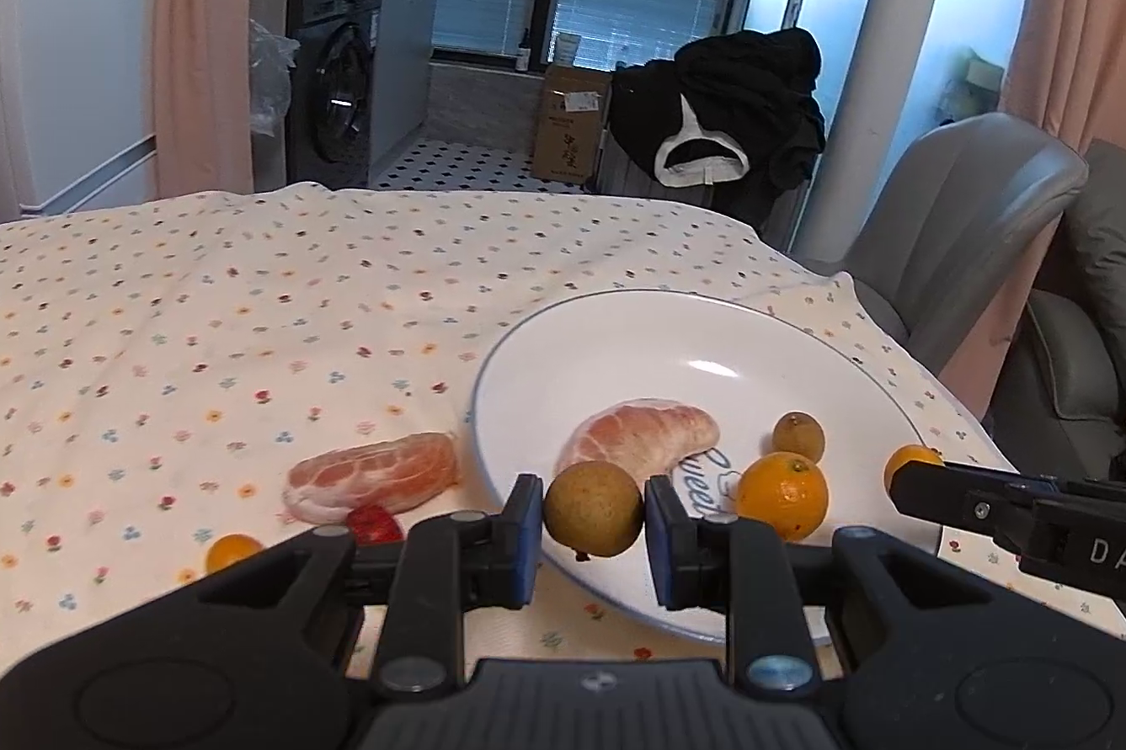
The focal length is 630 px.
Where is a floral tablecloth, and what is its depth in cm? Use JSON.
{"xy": [183, 319], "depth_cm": 28.7}
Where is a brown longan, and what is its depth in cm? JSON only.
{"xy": [593, 518], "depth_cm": 13.3}
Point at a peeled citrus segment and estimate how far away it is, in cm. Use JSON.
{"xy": [642, 441], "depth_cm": 26.1}
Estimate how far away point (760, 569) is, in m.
0.083
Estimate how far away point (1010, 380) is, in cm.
114.7
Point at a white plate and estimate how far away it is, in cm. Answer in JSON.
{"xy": [654, 336], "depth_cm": 32.3}
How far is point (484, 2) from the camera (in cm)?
245.8
